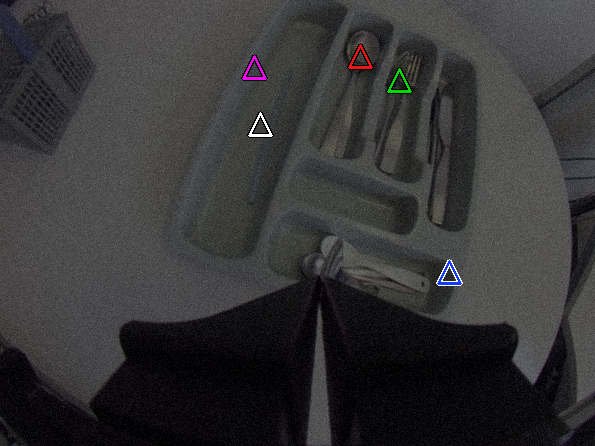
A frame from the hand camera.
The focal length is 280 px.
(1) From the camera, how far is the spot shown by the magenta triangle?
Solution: 27.7cm
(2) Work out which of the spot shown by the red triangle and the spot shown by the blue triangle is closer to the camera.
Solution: The spot shown by the blue triangle
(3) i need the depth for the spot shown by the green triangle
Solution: 32.1cm
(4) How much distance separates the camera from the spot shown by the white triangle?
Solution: 29.7cm
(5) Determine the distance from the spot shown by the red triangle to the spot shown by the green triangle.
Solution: 6.2cm
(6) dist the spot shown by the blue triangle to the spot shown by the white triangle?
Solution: 25.8cm
